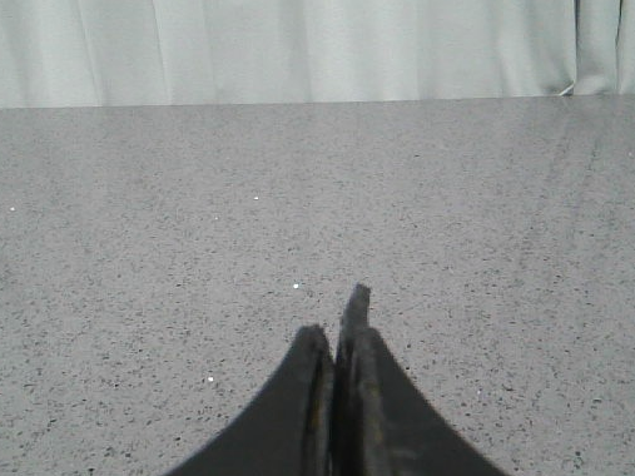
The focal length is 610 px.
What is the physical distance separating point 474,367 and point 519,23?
1.810 ft

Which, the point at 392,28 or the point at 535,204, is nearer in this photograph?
the point at 535,204

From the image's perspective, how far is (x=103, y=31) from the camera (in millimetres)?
772

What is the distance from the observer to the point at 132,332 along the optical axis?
1.340 feet

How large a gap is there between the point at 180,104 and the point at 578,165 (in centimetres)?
49.8

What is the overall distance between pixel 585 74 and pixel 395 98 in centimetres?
24.7

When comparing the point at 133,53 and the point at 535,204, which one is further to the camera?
the point at 133,53

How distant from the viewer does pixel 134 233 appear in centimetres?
52.2

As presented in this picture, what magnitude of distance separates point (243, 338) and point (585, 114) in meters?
0.54

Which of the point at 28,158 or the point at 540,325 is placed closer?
the point at 540,325

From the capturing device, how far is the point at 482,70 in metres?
0.79

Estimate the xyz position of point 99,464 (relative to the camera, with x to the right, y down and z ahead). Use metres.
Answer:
(-0.109, 0.113, 0.317)

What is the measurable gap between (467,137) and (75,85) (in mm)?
504

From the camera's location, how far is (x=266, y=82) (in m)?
0.80

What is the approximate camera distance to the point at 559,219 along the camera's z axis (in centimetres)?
51.1

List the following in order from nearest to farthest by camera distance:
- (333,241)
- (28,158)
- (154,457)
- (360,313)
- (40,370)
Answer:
(360,313) → (154,457) → (40,370) → (333,241) → (28,158)

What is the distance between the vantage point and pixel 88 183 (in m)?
0.61

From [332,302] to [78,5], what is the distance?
1.817 feet

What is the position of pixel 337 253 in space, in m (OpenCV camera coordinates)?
(0.016, 0.012, 0.480)

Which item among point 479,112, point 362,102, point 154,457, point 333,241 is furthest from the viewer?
point 362,102

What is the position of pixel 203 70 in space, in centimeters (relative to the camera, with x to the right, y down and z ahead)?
(-14.5, -21.3, 78.9)

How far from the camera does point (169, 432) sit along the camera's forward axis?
1.092 ft

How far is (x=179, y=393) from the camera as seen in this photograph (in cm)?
35.7
